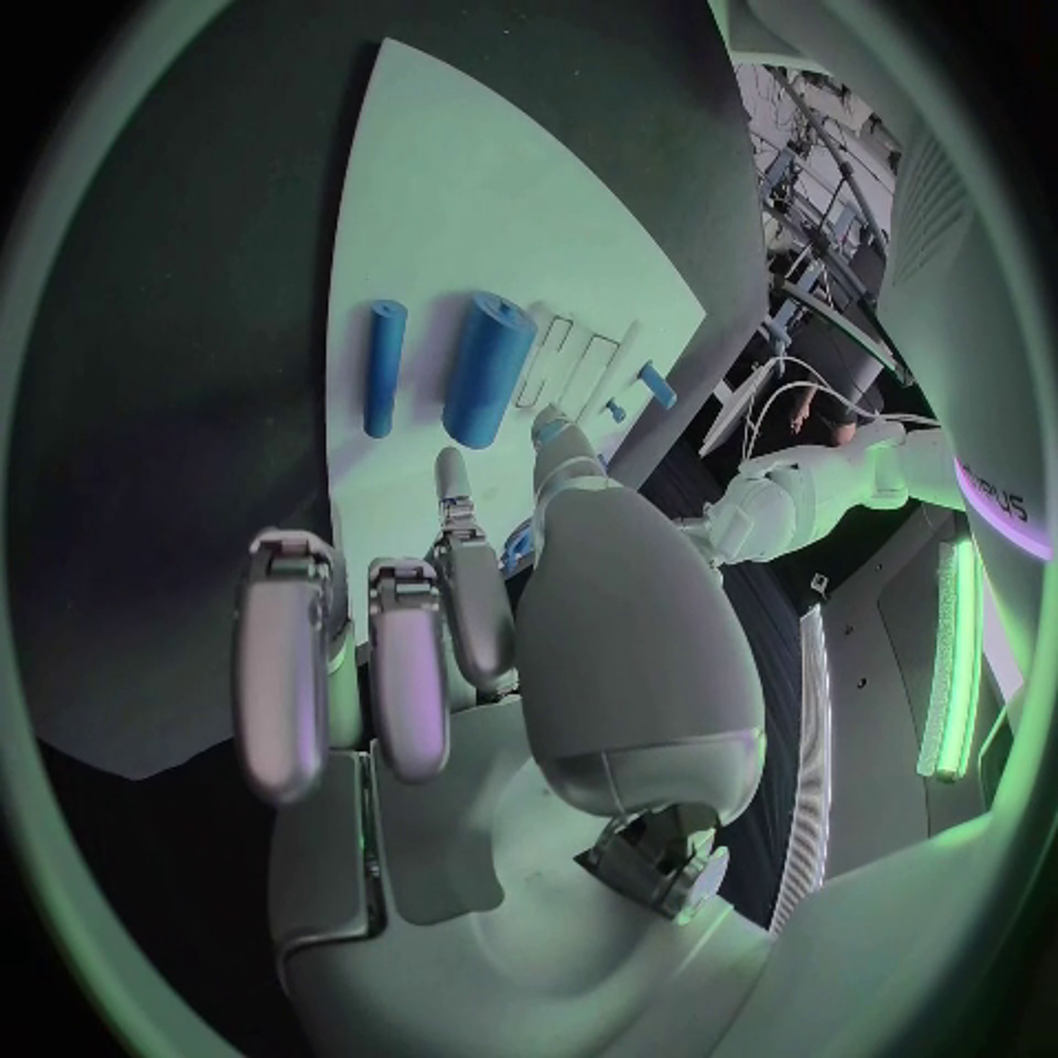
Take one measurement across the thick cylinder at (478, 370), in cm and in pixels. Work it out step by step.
Physical size ~ 2.8 cm
Edge pixels: (458, 363), (514, 382)
Apparent size = sqrt((514 - 458)**2 + (382 - 363)**2) = 59 px
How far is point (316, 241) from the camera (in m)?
0.07
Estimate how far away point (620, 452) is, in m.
0.45
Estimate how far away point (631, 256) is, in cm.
16.2
